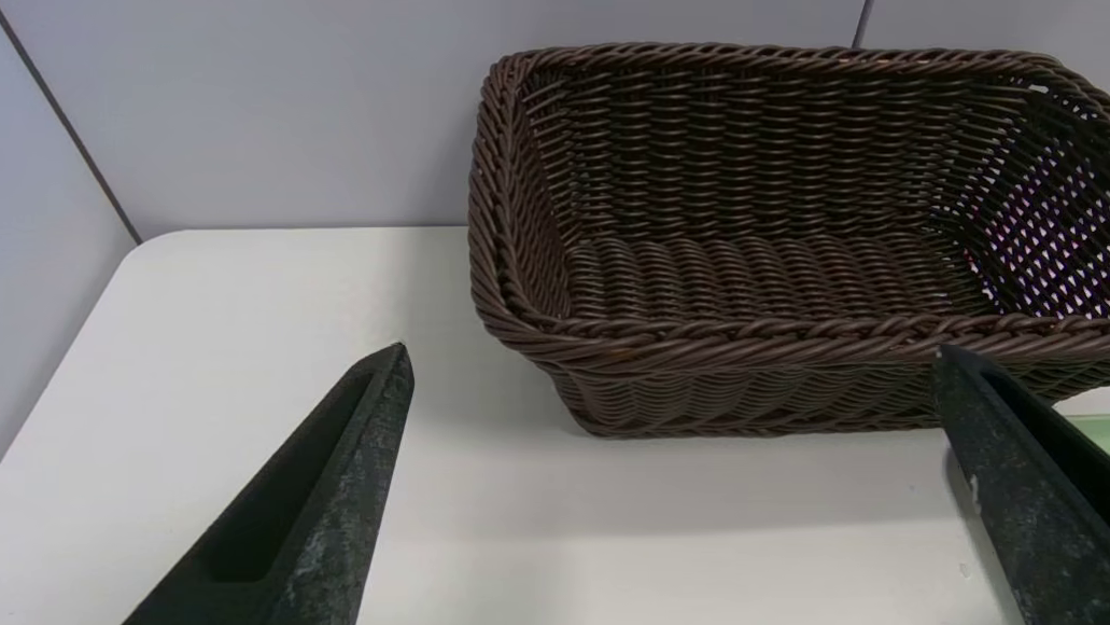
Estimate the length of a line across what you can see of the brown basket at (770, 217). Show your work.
True size ≈ 18.7 cm
Opposite edges: (871, 51), (877, 429)
Size in pixels = √((877 − 871)² + (429 − 51)²) = 378 px
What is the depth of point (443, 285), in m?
0.384
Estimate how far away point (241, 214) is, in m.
0.407
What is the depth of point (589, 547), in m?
0.286
